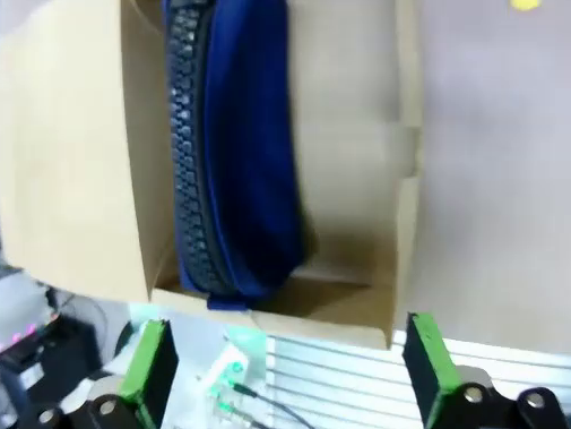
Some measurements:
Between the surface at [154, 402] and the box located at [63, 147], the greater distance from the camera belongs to the box located at [63, 147].
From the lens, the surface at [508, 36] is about 23.9 centimeters away.
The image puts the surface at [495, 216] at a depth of 27.5 centimeters.
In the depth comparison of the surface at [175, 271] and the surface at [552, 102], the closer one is the surface at [552, 102].
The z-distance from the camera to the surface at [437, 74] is 26.5 centimeters.
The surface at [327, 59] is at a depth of 28.6 centimeters.
